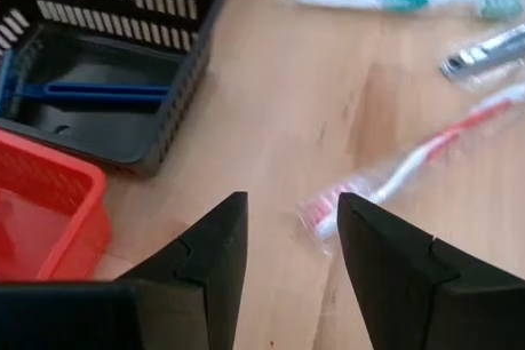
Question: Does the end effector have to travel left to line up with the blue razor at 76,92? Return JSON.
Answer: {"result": true}

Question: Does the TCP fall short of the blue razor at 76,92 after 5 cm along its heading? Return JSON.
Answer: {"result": true}

